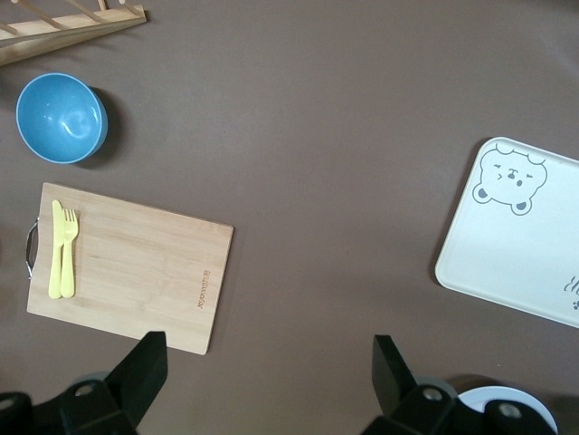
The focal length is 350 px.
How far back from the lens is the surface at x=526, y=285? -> Its depth is about 60.3 cm.
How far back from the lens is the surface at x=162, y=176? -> Its depth is about 59.5 cm.
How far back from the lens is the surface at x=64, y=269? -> Its depth is about 60.3 cm.
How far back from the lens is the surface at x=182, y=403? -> Its depth is about 65.3 cm.
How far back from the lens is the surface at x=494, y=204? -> Its depth is about 58.6 cm.
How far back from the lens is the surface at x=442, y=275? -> Its depth is about 60.2 cm.
